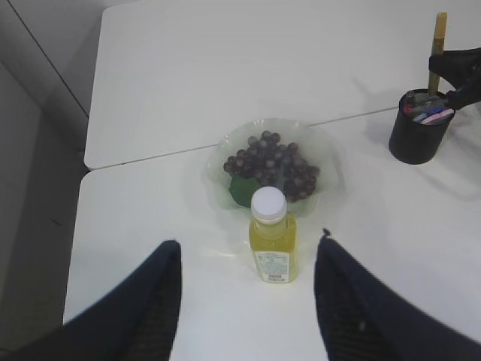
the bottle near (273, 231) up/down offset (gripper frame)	15.5 centimetres down.
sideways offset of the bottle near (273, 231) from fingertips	3.4 centimetres to the right.
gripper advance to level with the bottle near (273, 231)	28.1 centimetres.
